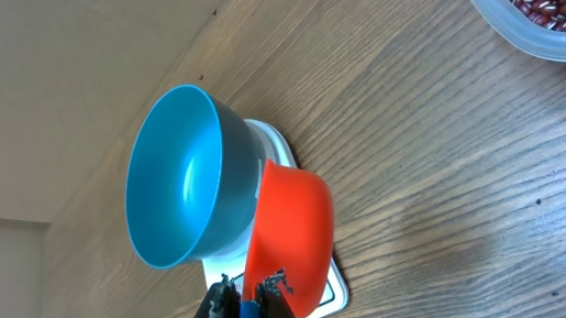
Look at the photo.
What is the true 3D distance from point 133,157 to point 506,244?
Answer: Point 506,244 lies at a distance from point 133,157 of about 0.335 meters.
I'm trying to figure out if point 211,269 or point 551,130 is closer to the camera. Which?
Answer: Of point 211,269 and point 551,130, the lower depth value goes to point 551,130.
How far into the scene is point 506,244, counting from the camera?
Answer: The depth of point 506,244 is 0.227 meters.
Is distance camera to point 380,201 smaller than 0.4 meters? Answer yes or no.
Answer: Yes.
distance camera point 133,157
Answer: The depth of point 133,157 is 0.372 meters.
